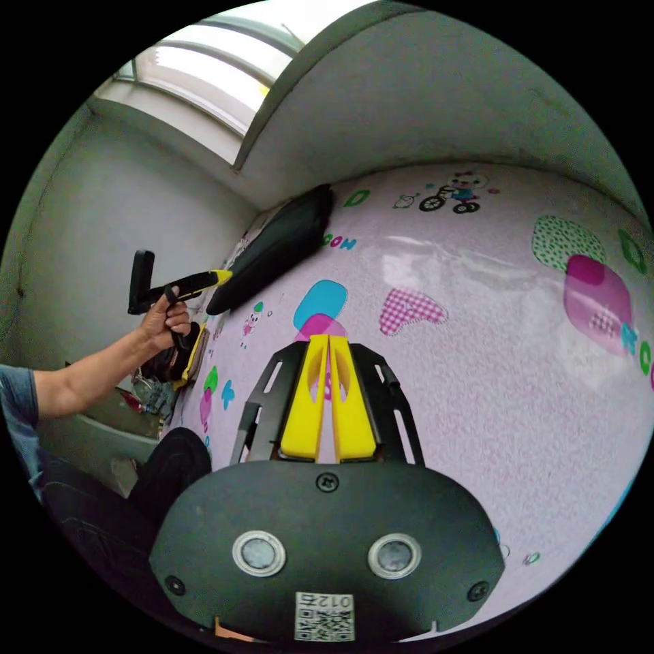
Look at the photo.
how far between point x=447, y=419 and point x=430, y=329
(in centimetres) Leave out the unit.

11

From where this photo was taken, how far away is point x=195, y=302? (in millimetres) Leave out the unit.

1375

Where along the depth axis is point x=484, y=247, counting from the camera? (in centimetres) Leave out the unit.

20

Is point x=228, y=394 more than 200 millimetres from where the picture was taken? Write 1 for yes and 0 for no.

1

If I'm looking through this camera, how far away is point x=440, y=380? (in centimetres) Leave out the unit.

19

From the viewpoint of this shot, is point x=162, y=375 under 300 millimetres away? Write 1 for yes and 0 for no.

0

